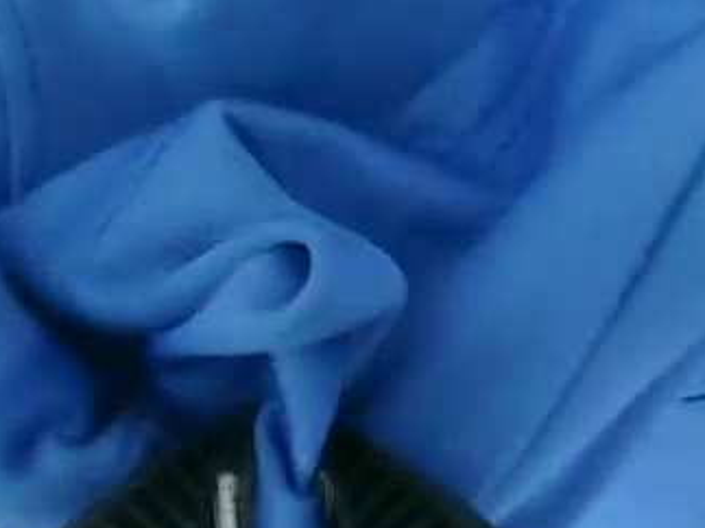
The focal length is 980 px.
What's the range from the camera to the spot at (x=276, y=472)?
Answer: ~12.5 centimetres
Can you tell if the spot at (x=404, y=77) is more than 8.5 centimetres away from the camera? True or false?
Answer: True
Compute the depth of the spot at (x=636, y=337) in camera coordinates.
Answer: ~12.8 centimetres
Check whether the distance from the camera to the spot at (x=328, y=507) exceeds 30 centimetres. True or false?
Answer: False
